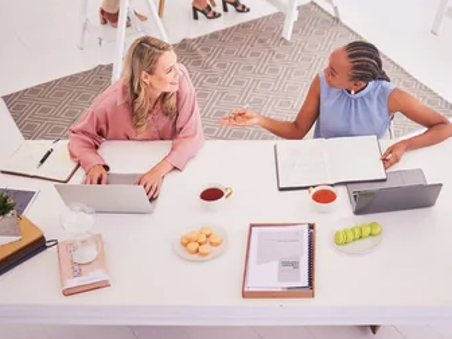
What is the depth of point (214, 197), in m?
3.090
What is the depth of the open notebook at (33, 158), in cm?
329.9
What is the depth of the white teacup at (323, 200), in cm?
306.1
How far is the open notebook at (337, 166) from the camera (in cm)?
320.5
